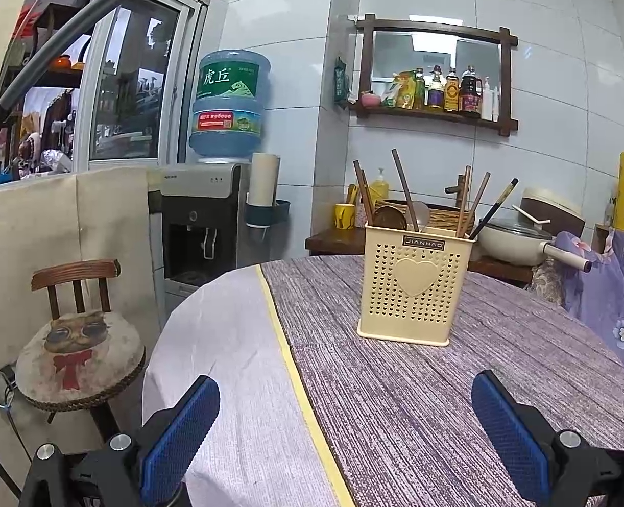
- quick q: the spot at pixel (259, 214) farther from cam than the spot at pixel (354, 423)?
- Yes
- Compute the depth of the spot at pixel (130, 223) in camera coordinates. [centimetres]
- 91.9 cm
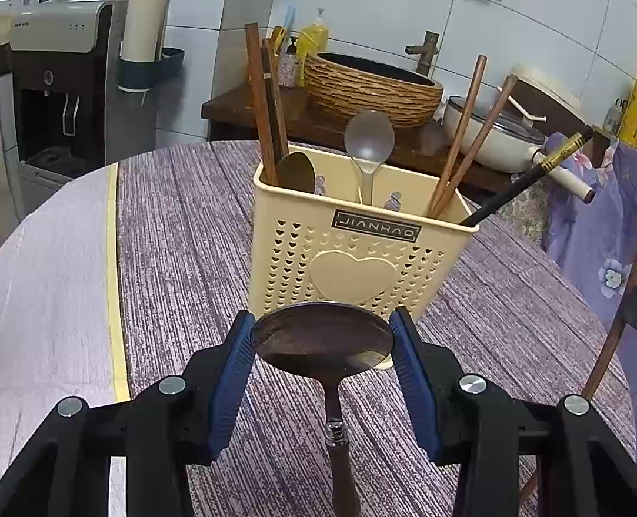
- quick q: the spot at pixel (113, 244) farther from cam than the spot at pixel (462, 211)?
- Yes
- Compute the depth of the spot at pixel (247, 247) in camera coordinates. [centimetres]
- 38.8 cm
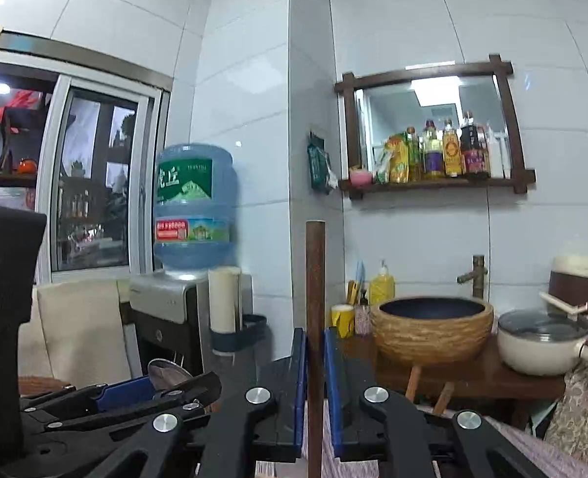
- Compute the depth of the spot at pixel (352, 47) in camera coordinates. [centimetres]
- 121.0 cm
